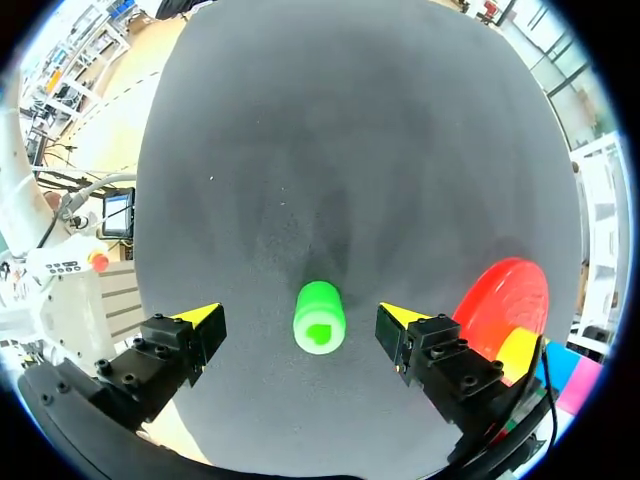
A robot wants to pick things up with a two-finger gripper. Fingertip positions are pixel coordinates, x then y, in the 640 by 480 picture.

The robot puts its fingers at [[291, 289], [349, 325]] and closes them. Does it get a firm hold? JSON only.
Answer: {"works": true}

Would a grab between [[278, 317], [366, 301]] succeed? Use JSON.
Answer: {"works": true}

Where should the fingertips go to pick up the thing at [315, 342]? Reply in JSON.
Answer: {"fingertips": [[281, 307], [361, 309]]}

